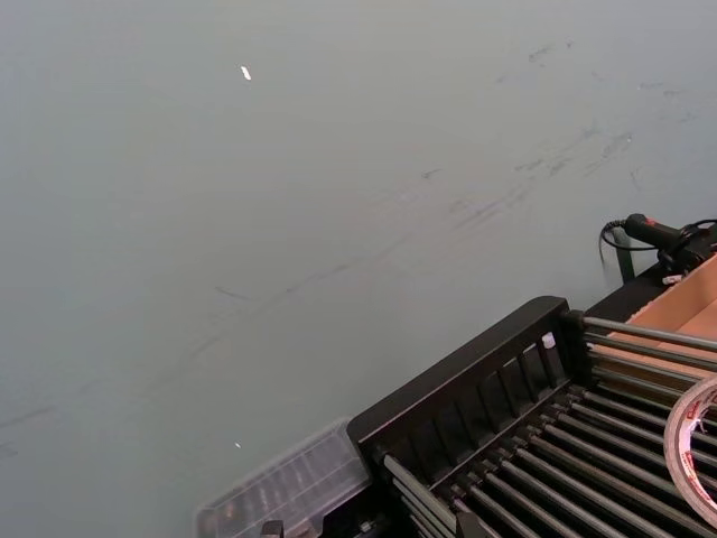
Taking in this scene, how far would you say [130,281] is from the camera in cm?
39.1

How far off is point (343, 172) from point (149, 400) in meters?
0.288

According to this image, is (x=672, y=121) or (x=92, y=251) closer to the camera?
(x=92, y=251)

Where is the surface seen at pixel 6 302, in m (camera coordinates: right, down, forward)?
(-0.298, 0.027, 0.368)

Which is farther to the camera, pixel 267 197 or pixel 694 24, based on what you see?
pixel 694 24

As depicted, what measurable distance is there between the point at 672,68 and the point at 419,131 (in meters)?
0.387

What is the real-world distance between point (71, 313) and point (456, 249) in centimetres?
38.2

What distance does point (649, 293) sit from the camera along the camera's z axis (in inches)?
21.08

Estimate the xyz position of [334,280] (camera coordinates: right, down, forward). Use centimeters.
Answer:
(-2.8, 1.2, 45.4)

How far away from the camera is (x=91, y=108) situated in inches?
13.40

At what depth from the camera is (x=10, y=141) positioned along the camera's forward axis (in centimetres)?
33.3

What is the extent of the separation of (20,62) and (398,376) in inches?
17.44

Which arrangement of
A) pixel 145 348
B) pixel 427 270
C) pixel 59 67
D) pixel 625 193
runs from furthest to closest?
pixel 625 193, pixel 427 270, pixel 145 348, pixel 59 67

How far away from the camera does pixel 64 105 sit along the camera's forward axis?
0.335m

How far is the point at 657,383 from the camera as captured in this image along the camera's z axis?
35.5cm

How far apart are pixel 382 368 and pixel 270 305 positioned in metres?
0.152

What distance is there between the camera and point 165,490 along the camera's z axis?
0.453 metres

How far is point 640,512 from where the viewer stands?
0.293 meters

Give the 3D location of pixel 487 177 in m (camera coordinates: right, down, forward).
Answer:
(0.140, -0.102, 0.495)

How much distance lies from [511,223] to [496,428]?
23.7 cm

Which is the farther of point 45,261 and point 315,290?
point 315,290

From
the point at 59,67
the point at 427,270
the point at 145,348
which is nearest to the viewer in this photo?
the point at 59,67

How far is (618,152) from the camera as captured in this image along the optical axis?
57.1 cm
